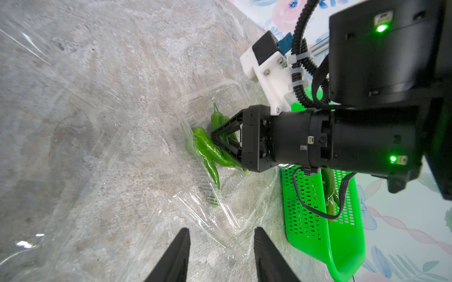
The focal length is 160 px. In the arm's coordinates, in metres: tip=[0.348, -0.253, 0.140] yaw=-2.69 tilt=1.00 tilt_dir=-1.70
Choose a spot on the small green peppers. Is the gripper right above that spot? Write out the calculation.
Small green peppers: at (207, 149)
Spot straight below the gripper: (154, 216)
Gap right in the picture ≈ 0.056 m
Gap up in the picture ≈ 0.081 m
Picture right, in the arm's axes = (cos(yaw), sin(yaw)) = (cos(-2.69), sin(-2.69)) = (-0.900, -0.436)
Picture up, in the arm's axes = (-sin(yaw), cos(yaw)) = (0.436, -0.900)
Move = gap right × picture right + gap up × picture up = 0.056 × (-0.900, -0.436) + 0.081 × (0.436, -0.900) = (-0.015, -0.097) m
Target = tip + move = (0.348, -0.253) + (-0.015, -0.097) = (0.333, -0.350) m
Distance to move = √((-0.015)² + (-0.097)²) = 0.098 m
Lined up (within 0.02 m)? 0.098 ≥ 0.02, so no
